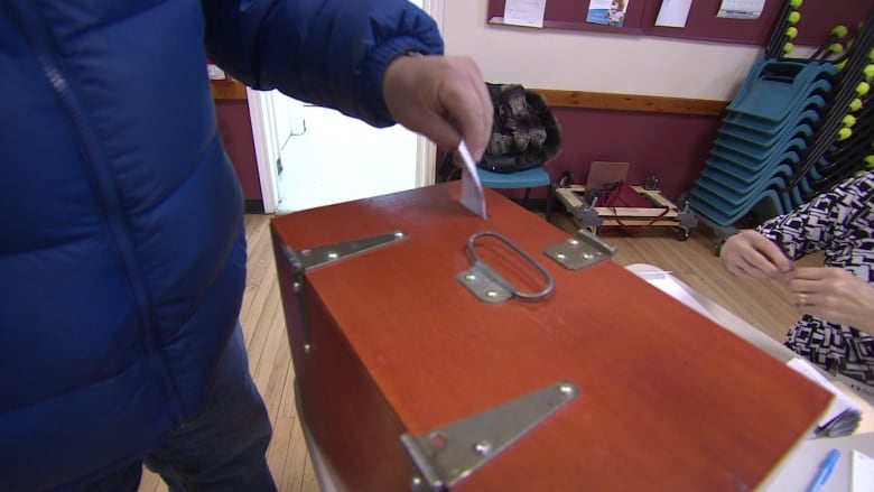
<question>How far apart are the white ballot paper seen at (x=471, y=183) and the silver hinge plate seen at (x=580, y=251) in real space, point to point? Round it.</question>
<answer>0.14 meters</answer>
<question>the white paper on table seen at (x=673, y=290) or the silver hinge plate seen at (x=580, y=251) nearer to camera</question>
<answer>the silver hinge plate</answer>
<question>The white ballot paper seen at (x=471, y=183) is how far from the camera? Round it.</question>
<answer>0.55 meters</answer>
